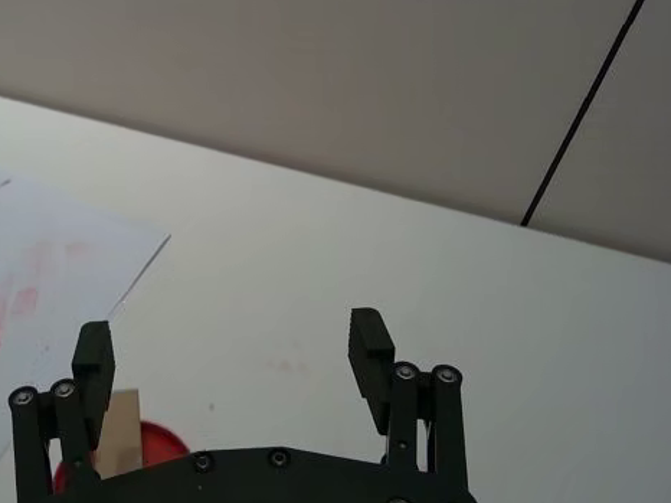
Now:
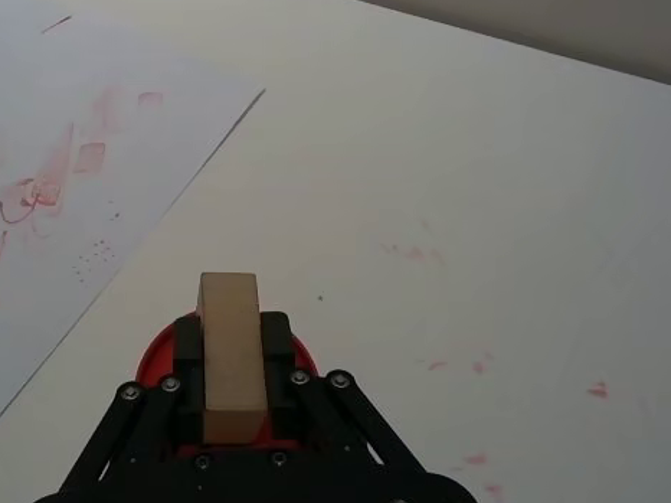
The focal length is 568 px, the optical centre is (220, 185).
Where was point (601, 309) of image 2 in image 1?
hidden
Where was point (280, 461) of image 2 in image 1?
on the gripper
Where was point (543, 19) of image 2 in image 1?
[385, 169]
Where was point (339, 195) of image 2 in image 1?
[227, 320]
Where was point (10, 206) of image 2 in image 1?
out of view
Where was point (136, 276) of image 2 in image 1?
hidden
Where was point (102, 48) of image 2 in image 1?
[36, 207]
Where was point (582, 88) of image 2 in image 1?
[414, 223]
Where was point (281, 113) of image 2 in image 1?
[182, 255]
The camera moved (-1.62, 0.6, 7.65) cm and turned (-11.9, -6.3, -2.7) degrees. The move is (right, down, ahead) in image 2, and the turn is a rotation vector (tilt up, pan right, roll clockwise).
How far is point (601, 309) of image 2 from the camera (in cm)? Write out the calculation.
Same point in image 1: hidden, so can't triangulate
Depth ≈ 23.9 cm
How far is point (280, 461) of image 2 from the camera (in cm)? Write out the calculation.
Same point in image 1: it moves with the camera, so can't triangulate
Depth ≈ 11.1 cm
